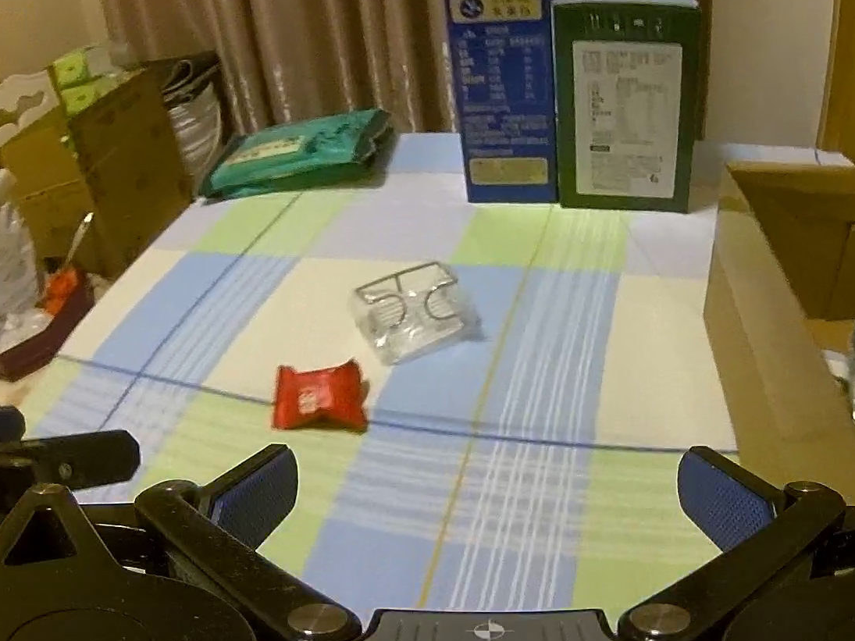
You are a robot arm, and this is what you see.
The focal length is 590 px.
A rope from the camera is just long enough to reach the green wipes pack. Would it reach the small red snack packet at pixel (320, 396) too?
1) no
2) yes
2)
If you ran a tape measure from the lens to each object, which of the green wipes pack or the small red snack packet at pixel (320, 396) would give the smaller reading?
1) the small red snack packet
2) the green wipes pack
1)
After a vertical flip of this frame, where would the green wipes pack appear: left or right?
1) right
2) left
2)
If I poke the green wipes pack on its right side, will it slide toward the centre of the photo?
1) yes
2) no
2)
If the photo were rotated 360 degrees, which side would the dark green carton at pixel (627, 99) end up on, left or right?
1) left
2) right
2)
